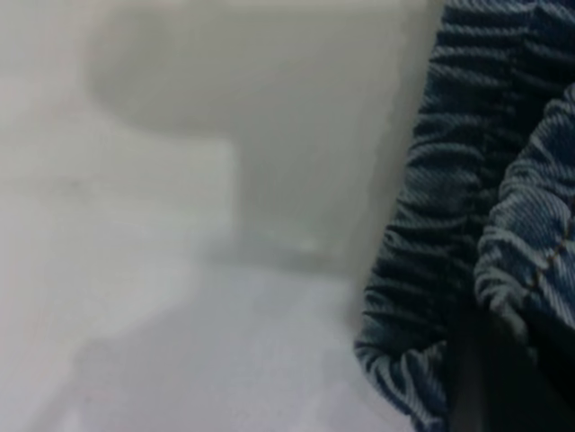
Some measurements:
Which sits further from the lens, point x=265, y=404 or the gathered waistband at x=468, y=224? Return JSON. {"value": "point x=265, y=404"}
